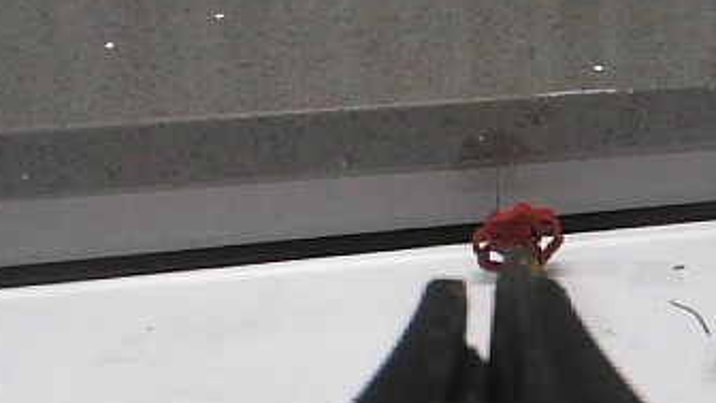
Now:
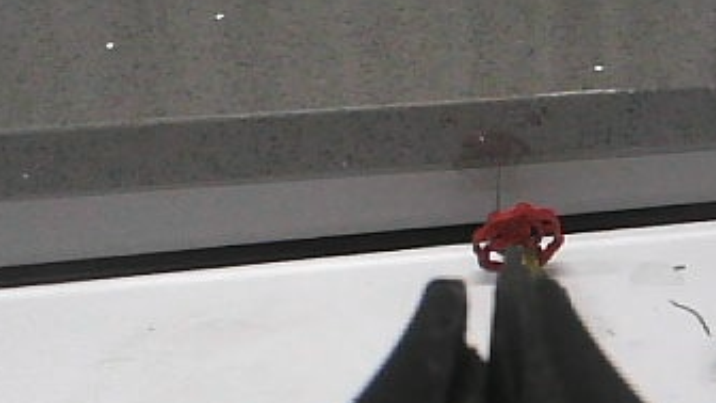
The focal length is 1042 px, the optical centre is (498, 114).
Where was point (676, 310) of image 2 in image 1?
[676, 310]
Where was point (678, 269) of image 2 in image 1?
[678, 269]
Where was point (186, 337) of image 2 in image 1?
[186, 337]
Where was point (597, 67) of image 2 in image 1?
[597, 66]
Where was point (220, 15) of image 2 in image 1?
[220, 15]
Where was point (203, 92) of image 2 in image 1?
[203, 92]
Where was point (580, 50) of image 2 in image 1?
[580, 49]
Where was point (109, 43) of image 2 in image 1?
[109, 43]
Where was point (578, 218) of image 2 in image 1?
[578, 218]
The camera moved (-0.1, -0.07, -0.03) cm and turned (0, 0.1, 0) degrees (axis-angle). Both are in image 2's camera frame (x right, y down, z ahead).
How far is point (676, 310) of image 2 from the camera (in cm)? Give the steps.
Match in image 1: (676, 310)
Lens distortion: small
Corrected for the turn = (676, 310) rotated by (0, -0.1, 0) degrees = (674, 310)
Disparity in x = 674 - 676 = -2 px, too small to triangulate
Estimated depth ≈ 57.2 cm
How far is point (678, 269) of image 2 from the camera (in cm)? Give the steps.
Match in image 1: (678, 269)
Lens distortion: small
Corrected for the turn = (678, 269) rotated by (0, -0.1, 0) degrees = (676, 269)
Disparity in x = 676 - 678 = -2 px, too small to triangulate
Estimated depth ≈ 60.4 cm
